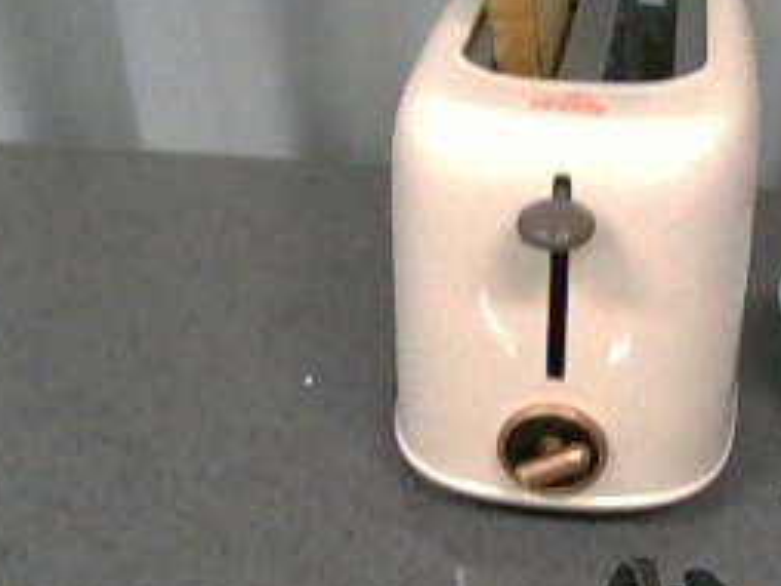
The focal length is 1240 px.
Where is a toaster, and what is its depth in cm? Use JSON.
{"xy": [569, 208], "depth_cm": 37.8}
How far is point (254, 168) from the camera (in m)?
0.763
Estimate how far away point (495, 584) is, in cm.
44.7
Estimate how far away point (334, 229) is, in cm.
68.9
